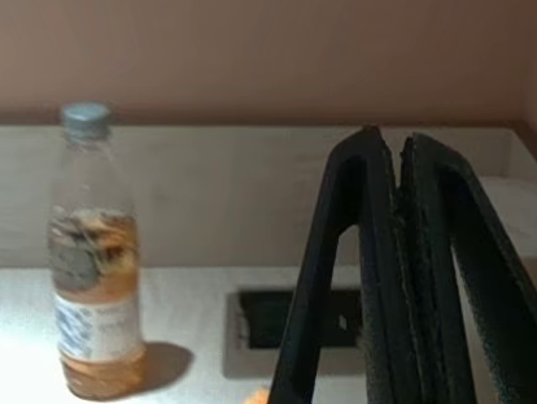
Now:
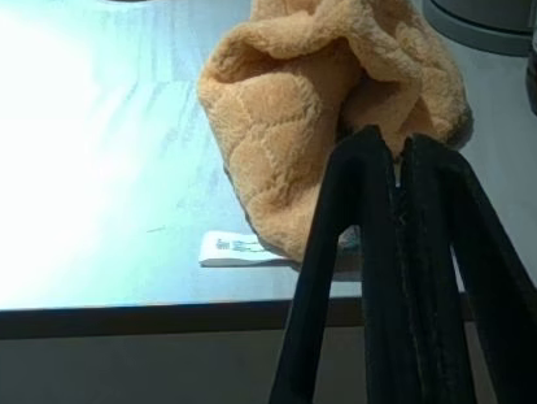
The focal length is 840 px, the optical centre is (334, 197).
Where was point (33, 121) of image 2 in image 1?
out of view
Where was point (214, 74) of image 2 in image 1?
out of view
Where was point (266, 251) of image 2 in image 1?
out of view
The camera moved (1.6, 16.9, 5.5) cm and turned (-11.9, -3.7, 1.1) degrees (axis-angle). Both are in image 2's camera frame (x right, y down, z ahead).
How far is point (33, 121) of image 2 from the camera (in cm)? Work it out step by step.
Match in image 1: out of view, so can't triangulate
Depth ≈ 50.0 cm
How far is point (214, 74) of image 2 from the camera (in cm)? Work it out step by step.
Match in image 1: out of view, so can't triangulate
Depth ≈ 43.2 cm
